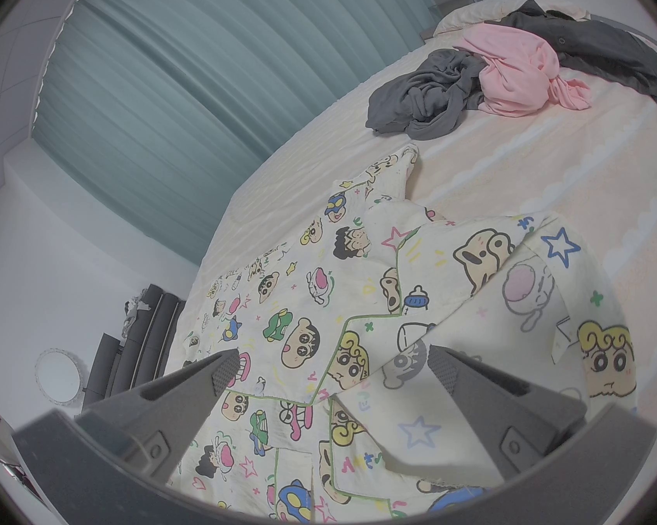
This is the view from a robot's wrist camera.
Out of the spot at 430,334 and the spot at 206,120, which one is the farther away?
The spot at 206,120
What's the z-distance of the spot at 382,365 from the camera? In mm, please.
141 millimeters
How far is the spot at 170,311 located from the spot at 257,134? In mm, please.
1828 millimeters
Work out how much farther the spot at 257,134 lies from the camera than the spot at 396,343 does. In mm, please.
1087 millimeters
Find the distance between the spot at 430,334 and the spot at 382,365. In mm, please.
42 millimeters
what depth is the spot at 170,311 at
In mm, please.
1674 millimeters
What's the distance to the spot at 160,229 from the camera position? In mm, please.
1737 millimeters
What distance is there between the spot at 396,343 and the spot at 160,229? In mm, please.
2473 millimeters
